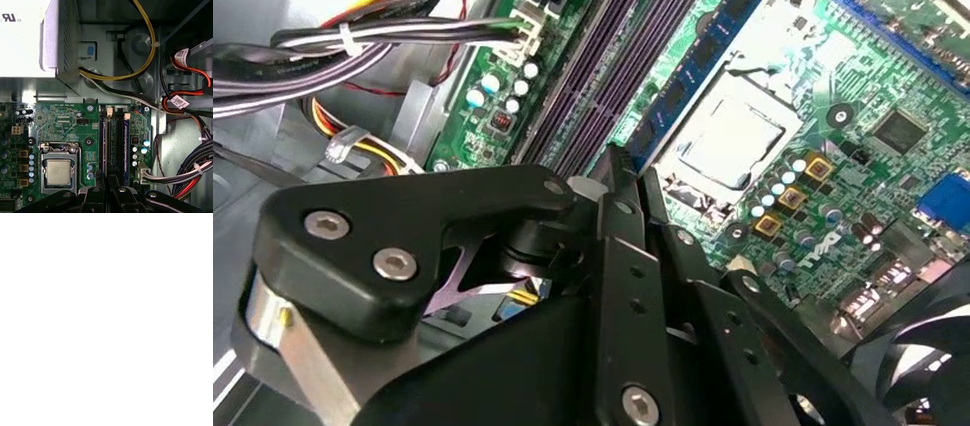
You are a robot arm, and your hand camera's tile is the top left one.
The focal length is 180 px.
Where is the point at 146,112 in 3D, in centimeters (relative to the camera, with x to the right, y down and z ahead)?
(5.1, 0.8, 23.0)

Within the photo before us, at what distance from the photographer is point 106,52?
9.35 inches

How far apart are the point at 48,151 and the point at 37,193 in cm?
5.7

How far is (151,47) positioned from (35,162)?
0.634ft

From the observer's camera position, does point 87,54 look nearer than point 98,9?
No

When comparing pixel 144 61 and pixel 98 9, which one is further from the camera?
pixel 144 61

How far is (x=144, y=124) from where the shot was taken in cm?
23.0

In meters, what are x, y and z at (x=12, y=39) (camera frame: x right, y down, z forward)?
(-0.046, -0.033, 0.082)

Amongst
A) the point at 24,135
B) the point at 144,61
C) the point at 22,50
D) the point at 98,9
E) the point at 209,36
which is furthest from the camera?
the point at 144,61

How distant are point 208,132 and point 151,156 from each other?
0.236ft

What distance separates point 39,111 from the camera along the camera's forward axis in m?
0.221

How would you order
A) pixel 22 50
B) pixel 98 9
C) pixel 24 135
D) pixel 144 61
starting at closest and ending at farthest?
pixel 22 50
pixel 98 9
pixel 24 135
pixel 144 61

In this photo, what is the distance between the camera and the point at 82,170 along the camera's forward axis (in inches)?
8.77

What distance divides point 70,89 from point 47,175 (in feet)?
0.436

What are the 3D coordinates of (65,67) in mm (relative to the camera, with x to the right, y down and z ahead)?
(-26, -25, 110)

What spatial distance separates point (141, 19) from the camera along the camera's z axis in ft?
0.743

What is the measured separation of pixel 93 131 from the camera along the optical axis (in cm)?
22.5

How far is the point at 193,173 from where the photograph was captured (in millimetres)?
176

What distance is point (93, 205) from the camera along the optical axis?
0.290 feet

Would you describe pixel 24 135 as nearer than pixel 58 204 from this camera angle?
No

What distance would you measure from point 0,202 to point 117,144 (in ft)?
0.551

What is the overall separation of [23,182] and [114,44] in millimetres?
216

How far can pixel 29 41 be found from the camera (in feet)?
0.271
